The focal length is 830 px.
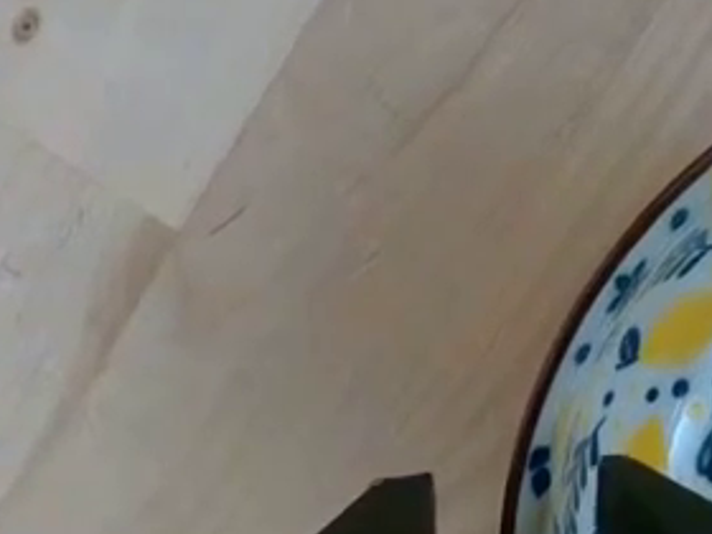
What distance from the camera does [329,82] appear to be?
14.4cm

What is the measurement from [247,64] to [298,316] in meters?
0.04

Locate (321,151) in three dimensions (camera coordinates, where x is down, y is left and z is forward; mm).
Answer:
(-20, 6, 145)

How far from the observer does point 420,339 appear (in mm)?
149

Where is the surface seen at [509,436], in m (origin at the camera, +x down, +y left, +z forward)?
(0.032, -0.029, 0.151)

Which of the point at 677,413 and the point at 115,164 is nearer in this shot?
the point at 677,413

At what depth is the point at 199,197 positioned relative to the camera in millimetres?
147

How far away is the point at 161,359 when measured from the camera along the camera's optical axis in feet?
0.49

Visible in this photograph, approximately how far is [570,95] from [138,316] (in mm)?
85

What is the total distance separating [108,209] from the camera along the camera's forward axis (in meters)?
0.15

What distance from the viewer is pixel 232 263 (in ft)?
0.48

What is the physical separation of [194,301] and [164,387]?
1.7cm

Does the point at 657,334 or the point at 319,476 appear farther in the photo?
the point at 319,476

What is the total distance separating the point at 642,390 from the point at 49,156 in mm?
106

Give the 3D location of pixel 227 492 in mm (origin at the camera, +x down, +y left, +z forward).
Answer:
(42, 24, 153)

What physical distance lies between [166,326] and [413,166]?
0.171ft

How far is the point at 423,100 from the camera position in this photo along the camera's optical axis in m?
0.14

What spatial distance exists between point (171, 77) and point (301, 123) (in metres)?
0.02

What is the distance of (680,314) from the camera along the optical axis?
0.12 metres

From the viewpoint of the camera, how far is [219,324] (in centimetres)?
14.9
